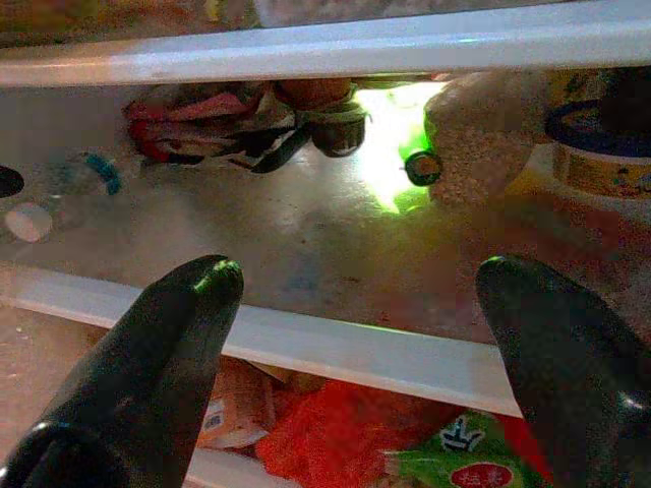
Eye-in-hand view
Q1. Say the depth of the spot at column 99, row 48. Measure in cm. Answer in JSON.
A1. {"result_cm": 14.3}

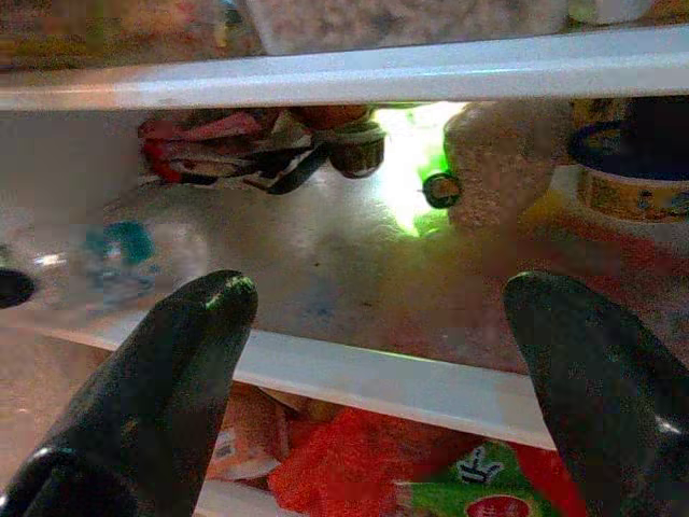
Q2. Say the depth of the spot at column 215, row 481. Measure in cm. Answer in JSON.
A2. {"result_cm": 40.6}

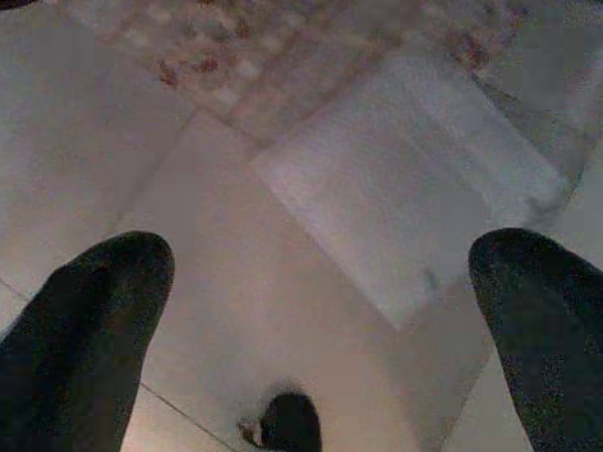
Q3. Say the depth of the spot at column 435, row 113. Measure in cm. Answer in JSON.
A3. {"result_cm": 70.3}

